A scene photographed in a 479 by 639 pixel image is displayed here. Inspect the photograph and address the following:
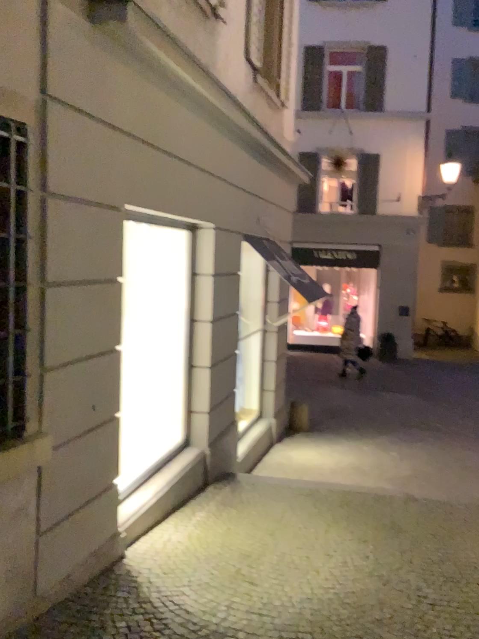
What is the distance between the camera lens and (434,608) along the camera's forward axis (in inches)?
147

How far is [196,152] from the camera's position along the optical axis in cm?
496

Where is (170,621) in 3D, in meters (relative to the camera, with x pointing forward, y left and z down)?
(3.41, 0.34, 1.50)

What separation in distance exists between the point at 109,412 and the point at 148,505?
3.87 ft

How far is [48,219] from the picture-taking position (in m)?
3.11

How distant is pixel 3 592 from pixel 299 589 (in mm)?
1659

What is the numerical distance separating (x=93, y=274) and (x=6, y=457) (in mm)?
1070

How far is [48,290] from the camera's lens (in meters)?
3.15

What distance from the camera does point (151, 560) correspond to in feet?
13.5

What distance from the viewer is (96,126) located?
11.4 ft

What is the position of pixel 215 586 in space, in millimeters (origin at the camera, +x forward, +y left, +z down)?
(3861, 133, 1500)

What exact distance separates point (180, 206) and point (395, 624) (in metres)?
2.92

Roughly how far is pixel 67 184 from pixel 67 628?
2.07 meters

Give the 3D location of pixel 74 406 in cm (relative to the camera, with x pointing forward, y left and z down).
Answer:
(347, 83, 43)

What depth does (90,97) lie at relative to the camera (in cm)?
339

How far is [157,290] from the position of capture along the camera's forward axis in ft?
15.4

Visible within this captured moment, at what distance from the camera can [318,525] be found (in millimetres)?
4965
